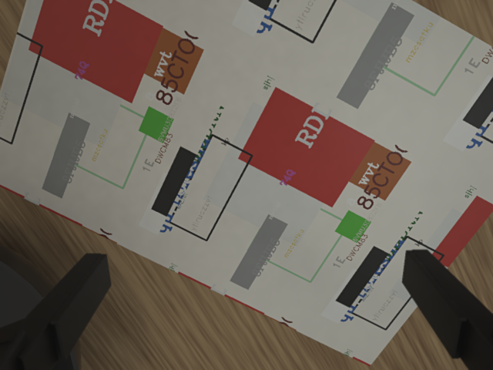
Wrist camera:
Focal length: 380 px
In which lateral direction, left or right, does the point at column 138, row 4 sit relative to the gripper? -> Left.
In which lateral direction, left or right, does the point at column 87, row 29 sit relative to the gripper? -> Left.
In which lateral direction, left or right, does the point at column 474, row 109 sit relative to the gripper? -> Right.
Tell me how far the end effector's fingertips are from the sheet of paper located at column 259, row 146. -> About 11.0 cm.
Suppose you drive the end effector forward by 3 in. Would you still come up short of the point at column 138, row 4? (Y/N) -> Y.
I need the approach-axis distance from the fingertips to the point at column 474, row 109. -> About 10.2 cm.
